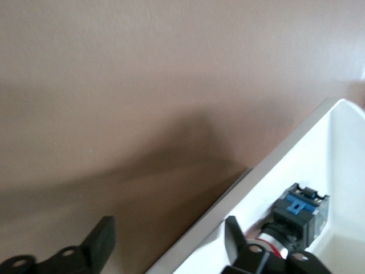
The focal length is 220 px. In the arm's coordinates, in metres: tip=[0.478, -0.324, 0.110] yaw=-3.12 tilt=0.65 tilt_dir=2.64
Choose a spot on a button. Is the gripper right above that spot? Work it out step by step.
Button: pixel (299, 211)
Spot straight below the gripper: (170, 223)
Error right in the image ≈ 0.096 m
Error up in the image ≈ -0.005 m (measured in the arm's xy plane; from this camera angle, the point appears above the landing spot)
Image right, in the arm's axes = (cos(yaw), sin(yaw)) = (cos(-3.12), sin(-3.12)) = (-1.000, -0.022)
Image up, in the arm's axes = (-sin(yaw), cos(yaw)) = (0.022, -1.000)
Move = error right * image right + error up * image up = 0.096 * (-1.000, -0.022) + (-0.005) * (0.022, -1.000) = (-0.096, 0.003) m
New position = tip + move = (0.478, -0.324) + (-0.096, 0.003) = (0.382, -0.321) m
Length of the move = sqrt((-0.096)^2 + 0.003^2) = 0.096 m
Lined up (within 0.02 m)? 0.096 >= 0.02, so no
